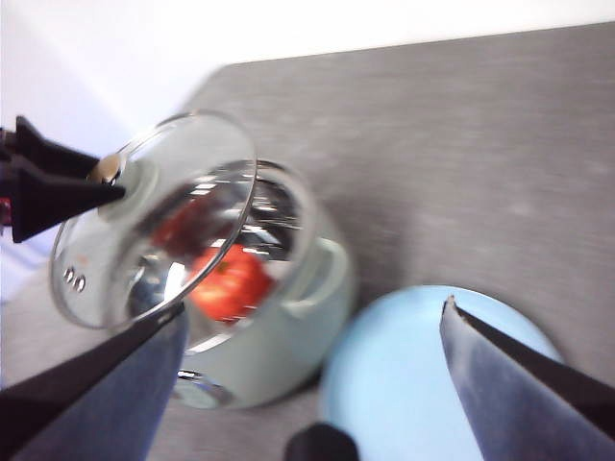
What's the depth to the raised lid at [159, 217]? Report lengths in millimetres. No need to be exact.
461 mm
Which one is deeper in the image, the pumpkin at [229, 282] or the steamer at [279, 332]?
The pumpkin
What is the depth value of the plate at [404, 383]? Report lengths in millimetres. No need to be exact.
399 mm
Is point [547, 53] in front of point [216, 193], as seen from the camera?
No
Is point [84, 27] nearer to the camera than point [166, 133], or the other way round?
Point [166, 133]
